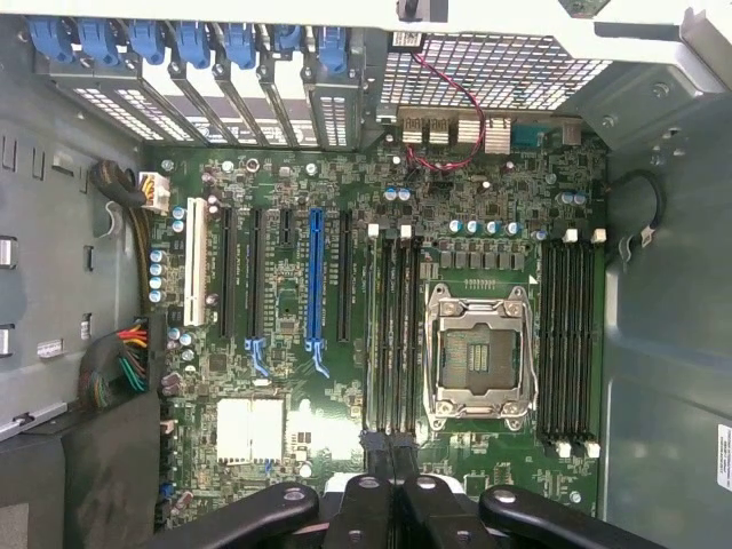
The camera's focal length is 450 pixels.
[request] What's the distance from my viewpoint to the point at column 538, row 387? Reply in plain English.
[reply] The depth is 324 millimeters.
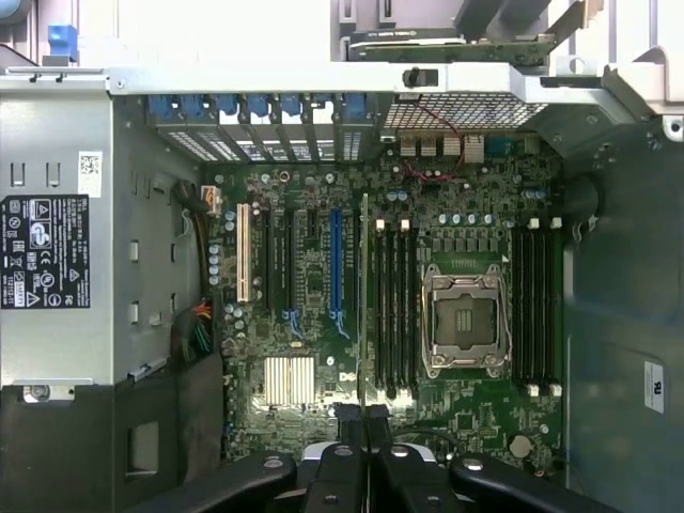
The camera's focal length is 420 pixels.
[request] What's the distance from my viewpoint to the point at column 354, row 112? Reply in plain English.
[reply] The depth is 267 millimeters.
